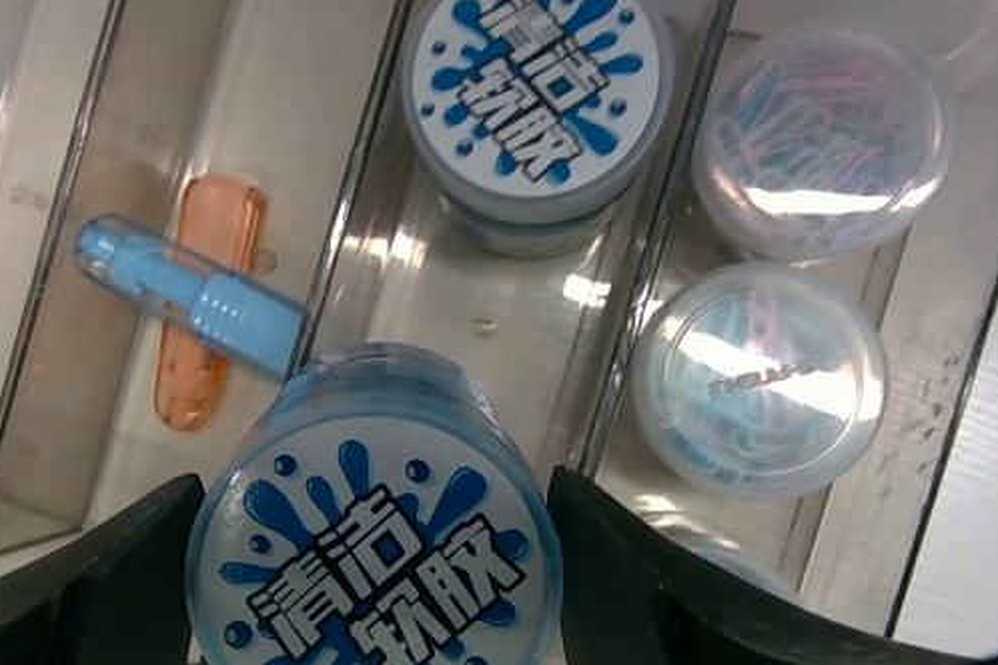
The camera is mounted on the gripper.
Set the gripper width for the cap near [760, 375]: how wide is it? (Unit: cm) I'd put it at 5.9 cm.
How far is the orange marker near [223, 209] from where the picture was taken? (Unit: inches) It's about 10.1 in away.
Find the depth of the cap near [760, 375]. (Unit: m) Roughly 0.198 m from the viewpoint.
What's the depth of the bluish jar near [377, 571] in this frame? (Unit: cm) Approximately 11.7 cm.
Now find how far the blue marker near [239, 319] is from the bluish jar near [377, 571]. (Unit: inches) They're about 5.5 in apart.
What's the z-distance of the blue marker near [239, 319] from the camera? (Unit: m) It's 0.240 m away.
